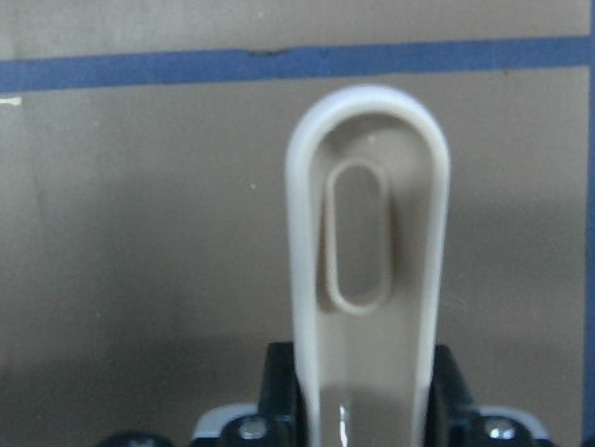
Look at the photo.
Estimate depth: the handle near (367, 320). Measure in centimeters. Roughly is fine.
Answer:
15
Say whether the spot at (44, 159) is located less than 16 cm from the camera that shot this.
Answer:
no
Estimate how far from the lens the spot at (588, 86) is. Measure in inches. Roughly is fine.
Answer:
8
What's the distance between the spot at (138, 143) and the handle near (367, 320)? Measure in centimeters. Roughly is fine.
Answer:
10
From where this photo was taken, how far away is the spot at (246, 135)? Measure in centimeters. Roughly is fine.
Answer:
20
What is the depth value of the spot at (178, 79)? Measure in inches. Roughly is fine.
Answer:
8
